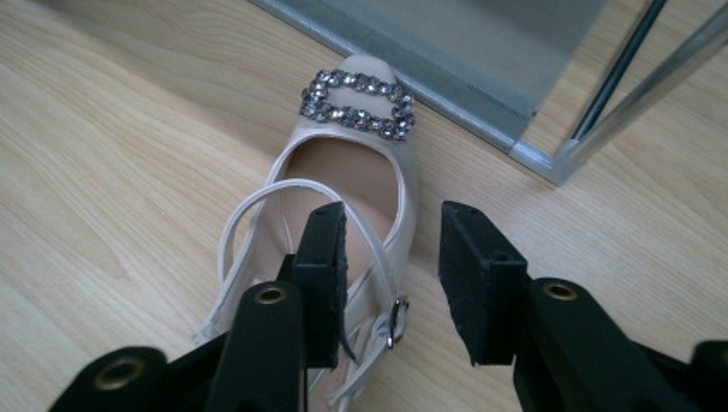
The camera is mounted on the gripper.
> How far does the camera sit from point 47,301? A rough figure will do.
The distance between the lens and point 47,301 is 199 mm.
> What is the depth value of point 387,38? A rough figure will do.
The distance from the camera to point 387,38 is 250 mm.
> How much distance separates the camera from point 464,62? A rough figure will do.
From the viewpoint of this photo, point 464,62 is 245 mm away.
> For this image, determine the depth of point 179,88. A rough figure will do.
The distance between the lens and point 179,88 is 240 mm.
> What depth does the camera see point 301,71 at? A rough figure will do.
Point 301,71 lies at roughly 244 mm from the camera.
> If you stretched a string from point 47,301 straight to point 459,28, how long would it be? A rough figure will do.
Point 459,28 lies at a distance from point 47,301 of about 297 mm.
